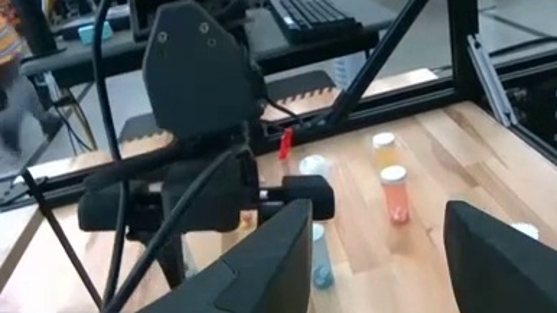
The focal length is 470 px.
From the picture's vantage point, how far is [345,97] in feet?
2.31

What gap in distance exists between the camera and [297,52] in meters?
0.97

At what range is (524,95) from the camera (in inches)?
28.32

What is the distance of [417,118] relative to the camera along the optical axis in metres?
0.70

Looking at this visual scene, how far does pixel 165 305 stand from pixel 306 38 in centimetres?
94.3

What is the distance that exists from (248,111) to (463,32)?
51.2cm

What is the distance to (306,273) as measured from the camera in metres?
0.10

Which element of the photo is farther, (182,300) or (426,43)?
(426,43)

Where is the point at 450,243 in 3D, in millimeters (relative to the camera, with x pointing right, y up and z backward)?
(37, -19, -98)

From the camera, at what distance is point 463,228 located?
0.09m

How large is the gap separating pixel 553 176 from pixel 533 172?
0.90 inches

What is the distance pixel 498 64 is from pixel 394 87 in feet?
0.60

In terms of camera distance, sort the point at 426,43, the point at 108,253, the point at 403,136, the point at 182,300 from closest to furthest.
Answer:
the point at 182,300 < the point at 108,253 < the point at 403,136 < the point at 426,43

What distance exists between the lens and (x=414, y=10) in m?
0.65

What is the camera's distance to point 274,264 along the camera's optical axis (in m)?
0.07

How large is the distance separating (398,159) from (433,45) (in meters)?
2.84

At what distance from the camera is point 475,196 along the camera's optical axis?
0.51 metres

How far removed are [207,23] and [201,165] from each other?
9.0 cm

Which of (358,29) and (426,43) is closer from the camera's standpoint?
(358,29)

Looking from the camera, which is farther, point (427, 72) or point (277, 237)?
point (427, 72)

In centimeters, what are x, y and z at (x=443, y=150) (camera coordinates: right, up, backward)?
(22.3, 0.8, -60.8)

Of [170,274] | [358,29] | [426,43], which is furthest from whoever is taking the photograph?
[426,43]

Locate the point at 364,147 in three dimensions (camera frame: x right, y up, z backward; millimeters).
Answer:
(125, 13, -667)
